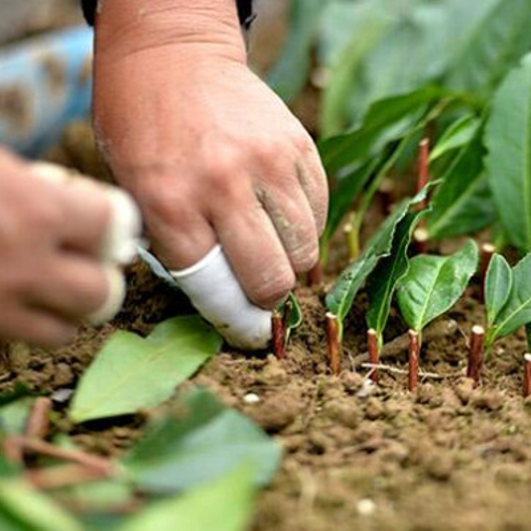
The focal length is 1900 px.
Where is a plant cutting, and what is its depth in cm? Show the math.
Location: (433, 292)
Edge pixels: (410, 389), (470, 240)
Span in pixels = √((470 − 410)² + (389 − 240)²) = 161 px
True span ≈ 7.0 cm
Depth = focal length × true span ÷ span in pixels = 1900 × 7.0 ÷ 161 = 82.6 cm
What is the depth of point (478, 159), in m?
0.926
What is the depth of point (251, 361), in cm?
79.0
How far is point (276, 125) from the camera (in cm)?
78.3
